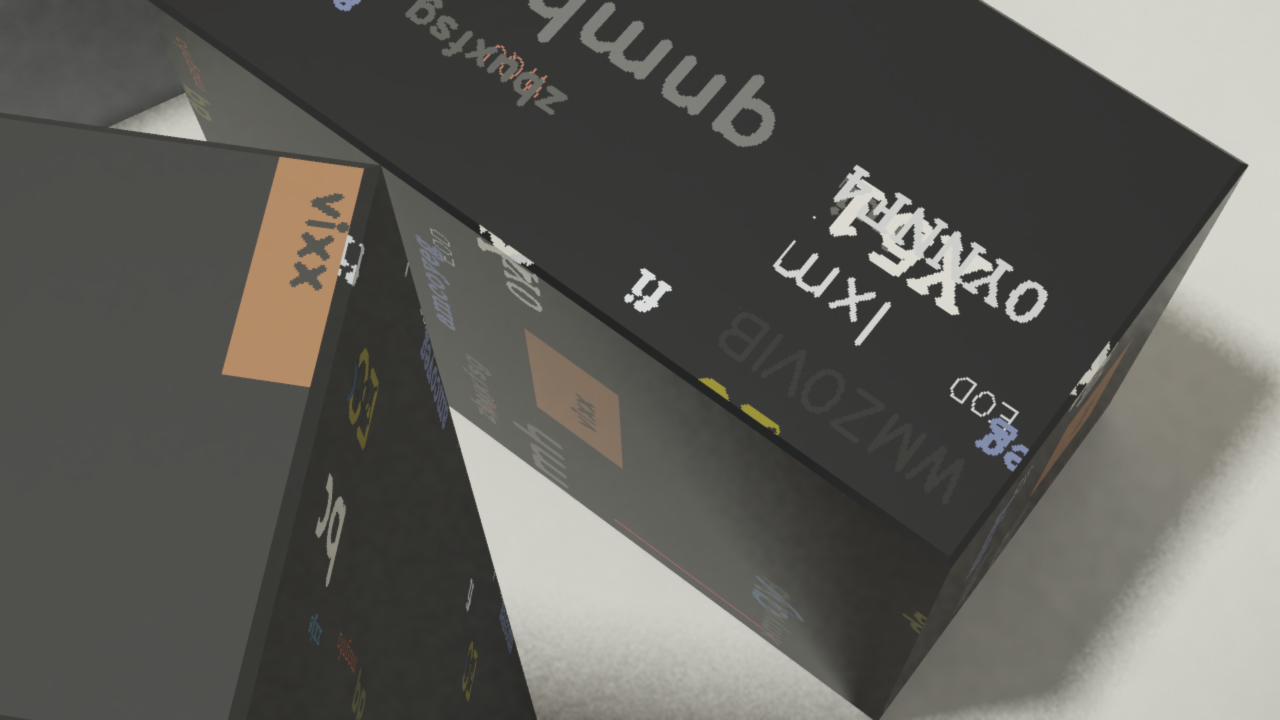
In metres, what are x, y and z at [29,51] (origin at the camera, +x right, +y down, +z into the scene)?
(-0.094, -0.047, 0.294)

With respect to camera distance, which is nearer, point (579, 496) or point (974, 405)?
point (974, 405)

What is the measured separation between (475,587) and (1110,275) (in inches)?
3.28

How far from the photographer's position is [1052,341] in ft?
0.71

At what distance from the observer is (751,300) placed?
8.62 inches

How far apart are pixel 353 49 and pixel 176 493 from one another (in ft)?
0.43

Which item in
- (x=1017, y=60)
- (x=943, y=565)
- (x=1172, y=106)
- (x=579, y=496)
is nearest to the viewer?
(x=943, y=565)

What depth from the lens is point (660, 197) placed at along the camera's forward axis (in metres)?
0.22

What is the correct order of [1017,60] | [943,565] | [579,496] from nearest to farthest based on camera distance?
1. [943,565]
2. [1017,60]
3. [579,496]

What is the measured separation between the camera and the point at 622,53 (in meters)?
0.23

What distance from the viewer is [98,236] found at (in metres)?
0.12

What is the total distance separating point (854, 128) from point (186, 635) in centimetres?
13.8

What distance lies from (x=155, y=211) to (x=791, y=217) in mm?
116

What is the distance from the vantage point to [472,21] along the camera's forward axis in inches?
9.21

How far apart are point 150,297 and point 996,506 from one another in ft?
0.39

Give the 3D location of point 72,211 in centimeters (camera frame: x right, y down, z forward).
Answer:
(-3.5, -0.9, 11.8)

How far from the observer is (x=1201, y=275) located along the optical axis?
0.31 meters

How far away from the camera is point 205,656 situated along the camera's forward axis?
0.11 meters

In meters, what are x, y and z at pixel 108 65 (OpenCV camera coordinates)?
(-0.085, -0.047, 0.306)

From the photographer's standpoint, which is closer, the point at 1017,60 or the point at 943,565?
the point at 943,565

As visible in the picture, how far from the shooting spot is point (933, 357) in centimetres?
21.6
